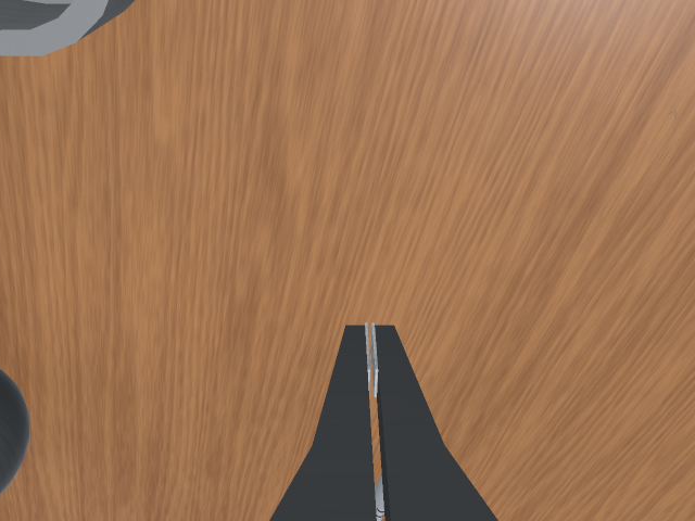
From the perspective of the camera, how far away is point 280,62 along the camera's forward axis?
0.457 ft

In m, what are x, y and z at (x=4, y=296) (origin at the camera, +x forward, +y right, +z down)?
(0.194, -0.108, 0.012)

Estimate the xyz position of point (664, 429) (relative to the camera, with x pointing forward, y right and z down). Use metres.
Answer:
(0.197, 0.103, 0.055)

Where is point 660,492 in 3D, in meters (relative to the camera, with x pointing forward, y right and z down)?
(0.217, 0.112, 0.083)

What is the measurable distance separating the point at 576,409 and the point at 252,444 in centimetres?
11.5

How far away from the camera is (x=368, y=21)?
0.432ft

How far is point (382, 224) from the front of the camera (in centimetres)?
16.2

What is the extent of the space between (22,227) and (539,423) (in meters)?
0.17

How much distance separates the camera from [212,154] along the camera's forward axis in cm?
15.5

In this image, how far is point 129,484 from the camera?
0.824ft

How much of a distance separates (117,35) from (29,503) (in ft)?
0.73

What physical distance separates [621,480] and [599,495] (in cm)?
1.1

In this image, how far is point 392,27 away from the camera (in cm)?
13.2

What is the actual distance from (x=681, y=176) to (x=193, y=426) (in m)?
0.18

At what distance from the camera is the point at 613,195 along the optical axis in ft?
0.49

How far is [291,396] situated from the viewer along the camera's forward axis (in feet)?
0.68

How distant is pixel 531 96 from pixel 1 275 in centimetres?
16.2

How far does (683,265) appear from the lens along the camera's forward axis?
159 mm
